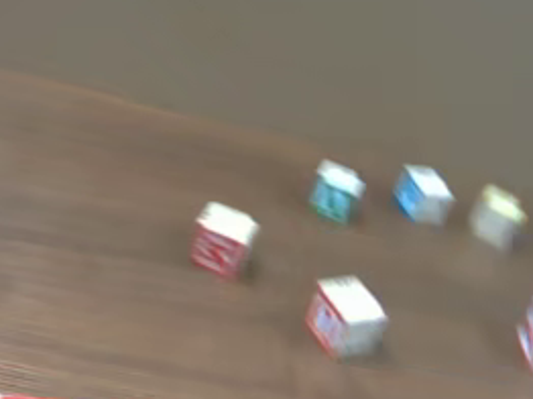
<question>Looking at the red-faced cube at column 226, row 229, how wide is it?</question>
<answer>I'd say 3.4 cm.</answer>
